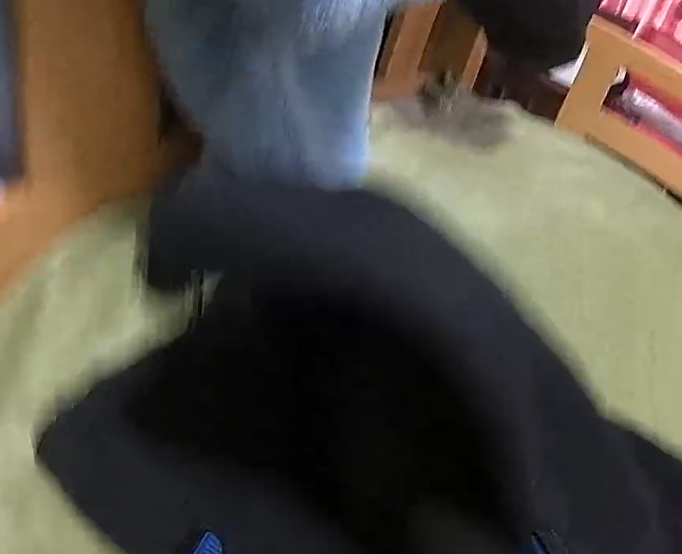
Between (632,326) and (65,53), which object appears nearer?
(65,53)

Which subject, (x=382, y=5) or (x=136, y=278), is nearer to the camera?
(x=382, y=5)

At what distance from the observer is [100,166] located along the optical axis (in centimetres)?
30.0

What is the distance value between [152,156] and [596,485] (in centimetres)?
35.3

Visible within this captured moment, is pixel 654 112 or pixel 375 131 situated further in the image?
pixel 654 112

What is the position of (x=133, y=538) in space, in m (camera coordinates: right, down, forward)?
(-0.086, 0.098, 0.163)

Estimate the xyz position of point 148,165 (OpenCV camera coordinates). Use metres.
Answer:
(-0.140, -0.088, 0.337)

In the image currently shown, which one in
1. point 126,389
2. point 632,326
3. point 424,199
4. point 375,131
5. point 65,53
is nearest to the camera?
point 126,389

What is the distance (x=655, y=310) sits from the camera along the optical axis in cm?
44.0

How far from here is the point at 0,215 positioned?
0.795 ft

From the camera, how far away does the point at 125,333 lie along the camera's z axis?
0.833 feet

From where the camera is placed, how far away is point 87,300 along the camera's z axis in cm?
26.2

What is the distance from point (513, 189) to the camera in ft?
1.85

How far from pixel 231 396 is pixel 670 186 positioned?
0.84 m

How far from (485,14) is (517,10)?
0.154 feet

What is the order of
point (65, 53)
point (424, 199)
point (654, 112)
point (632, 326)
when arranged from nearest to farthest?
point (65, 53), point (632, 326), point (424, 199), point (654, 112)

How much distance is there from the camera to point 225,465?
0.631 feet

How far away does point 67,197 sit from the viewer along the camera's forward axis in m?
0.28

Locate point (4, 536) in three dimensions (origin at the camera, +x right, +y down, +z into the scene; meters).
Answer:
(-0.147, 0.097, 0.150)

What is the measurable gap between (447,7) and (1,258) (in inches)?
28.18

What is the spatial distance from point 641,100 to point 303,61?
1575 millimetres

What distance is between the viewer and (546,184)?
0.61 metres

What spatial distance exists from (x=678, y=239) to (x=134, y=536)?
750 millimetres
